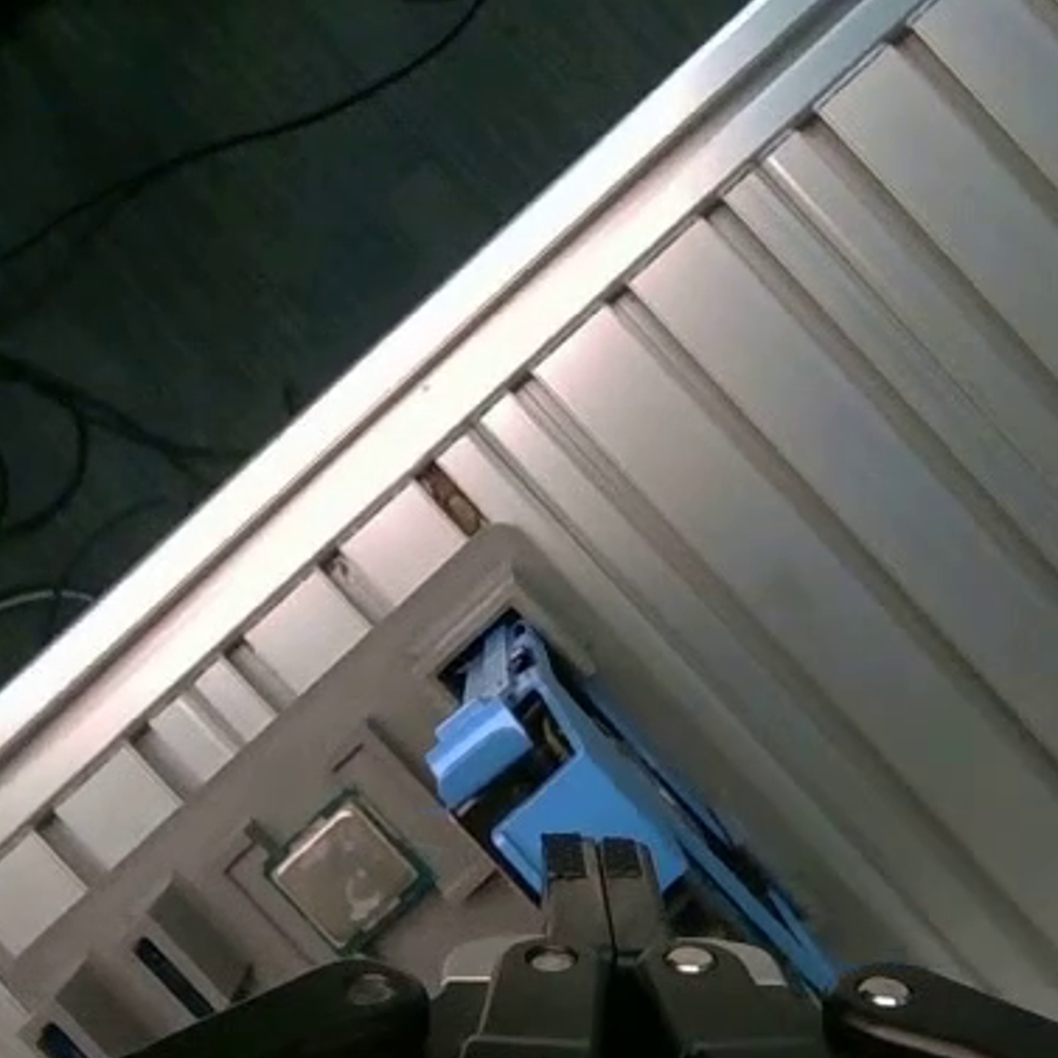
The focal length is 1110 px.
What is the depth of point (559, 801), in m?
0.182
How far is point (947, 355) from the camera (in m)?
0.344
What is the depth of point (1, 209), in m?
1.159
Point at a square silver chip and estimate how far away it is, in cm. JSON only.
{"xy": [346, 876], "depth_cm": 32.1}
